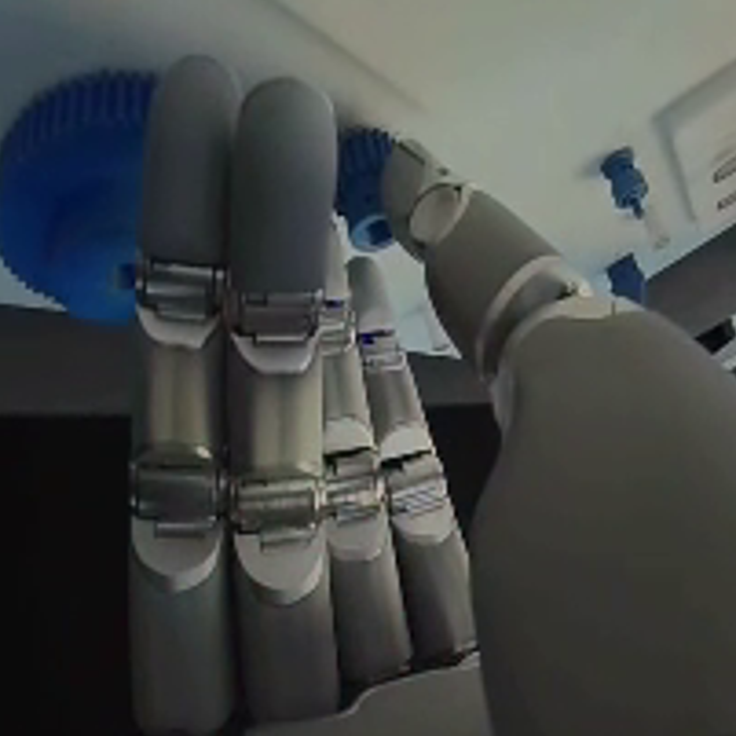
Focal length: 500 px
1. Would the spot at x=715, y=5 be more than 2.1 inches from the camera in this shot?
yes
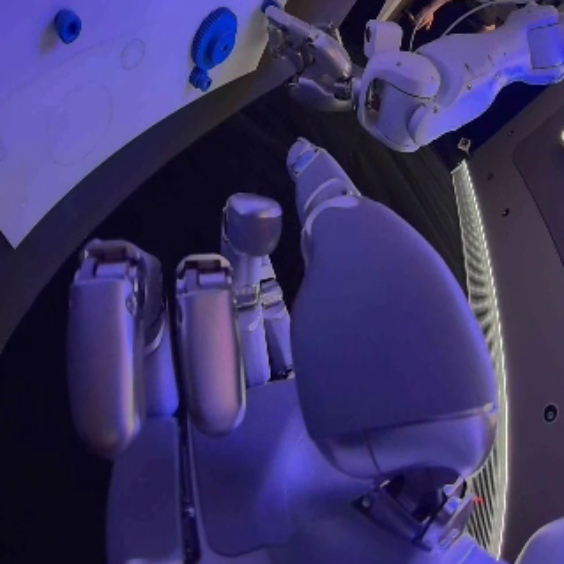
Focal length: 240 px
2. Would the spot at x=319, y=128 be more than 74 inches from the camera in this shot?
no
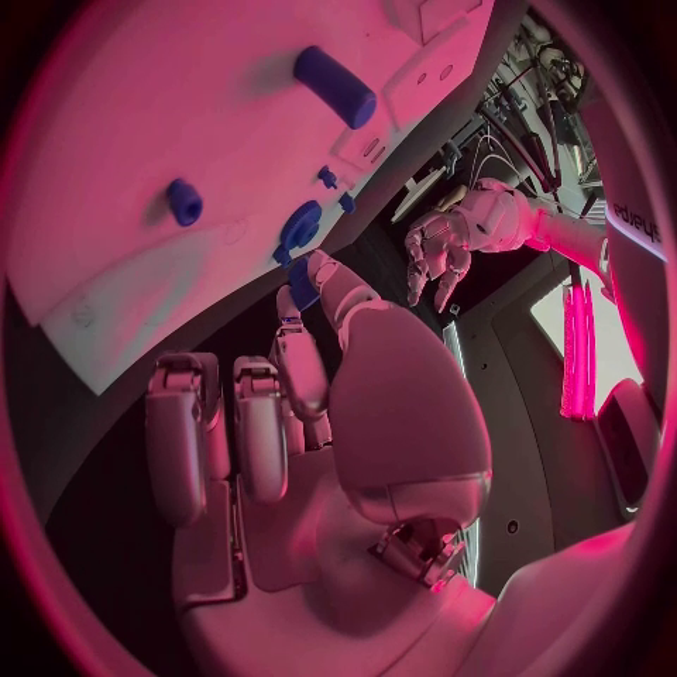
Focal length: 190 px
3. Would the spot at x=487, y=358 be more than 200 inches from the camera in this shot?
no
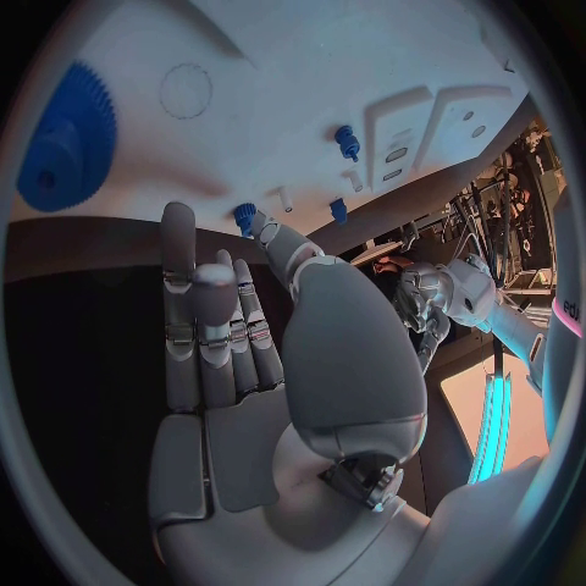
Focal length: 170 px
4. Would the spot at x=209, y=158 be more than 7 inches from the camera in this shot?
no
